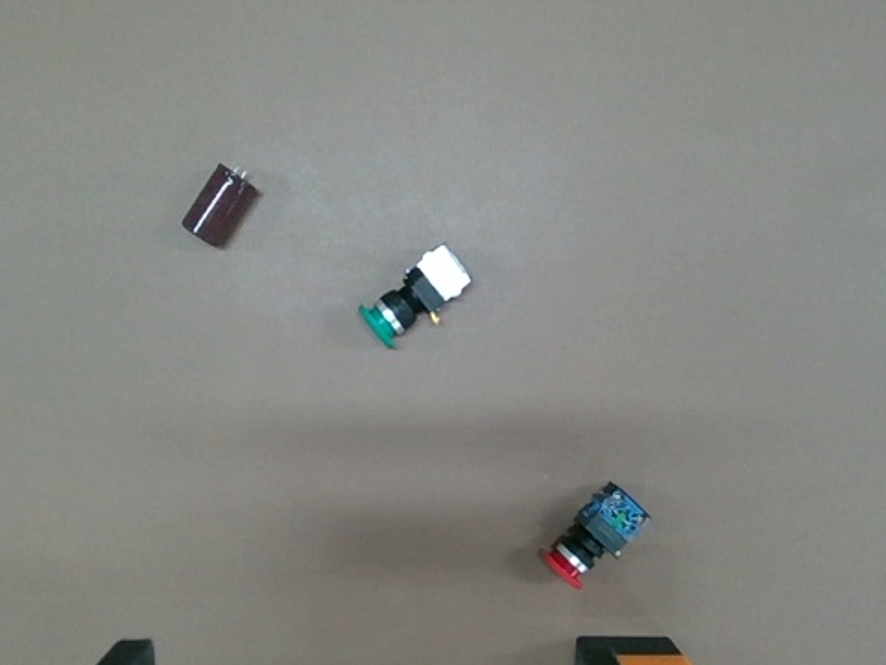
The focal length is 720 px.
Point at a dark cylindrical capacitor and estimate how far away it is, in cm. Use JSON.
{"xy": [215, 217], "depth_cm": 49.5}
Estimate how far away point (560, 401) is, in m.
0.538
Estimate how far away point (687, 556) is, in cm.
55.5
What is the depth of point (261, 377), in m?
0.534
